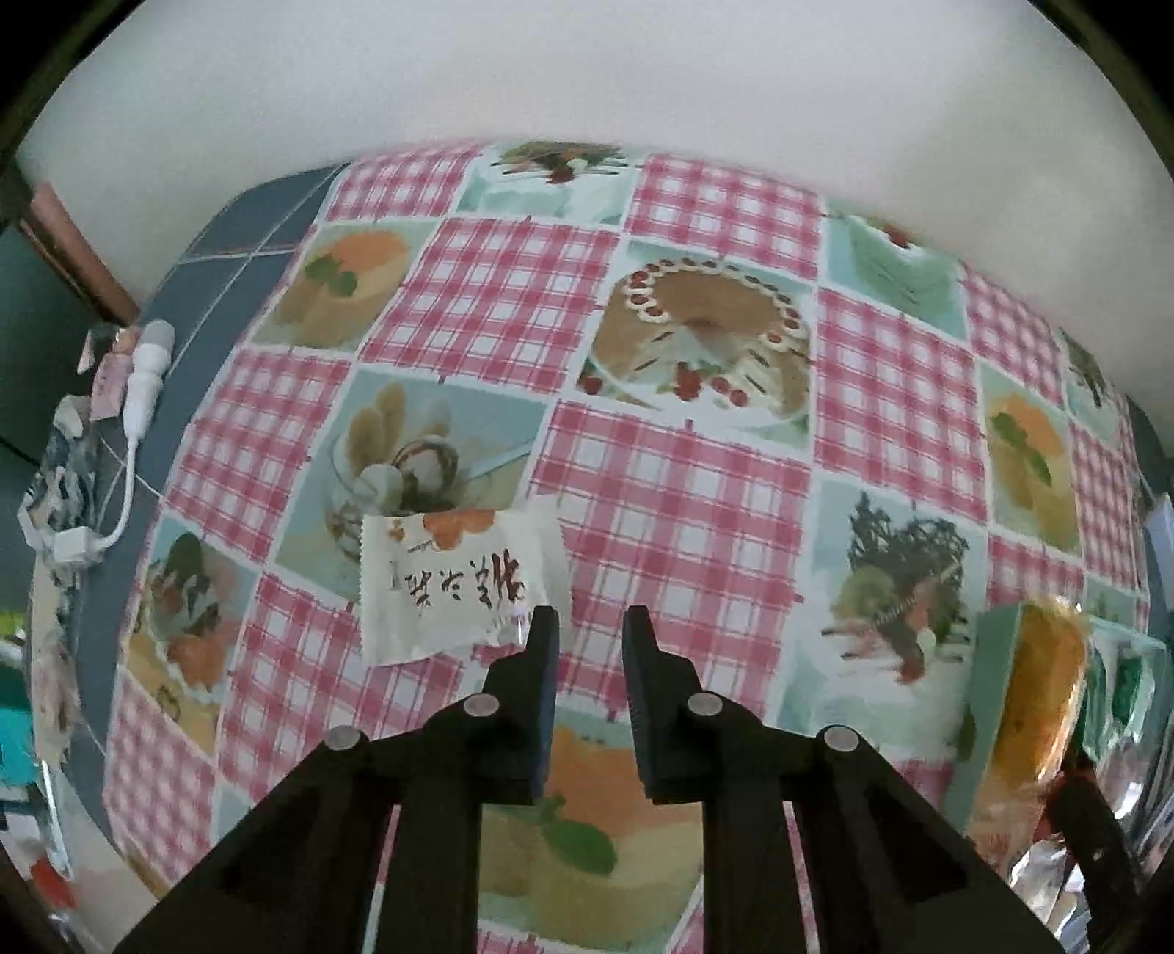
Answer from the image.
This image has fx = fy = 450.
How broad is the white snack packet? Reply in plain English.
Roughly 2.3 inches.
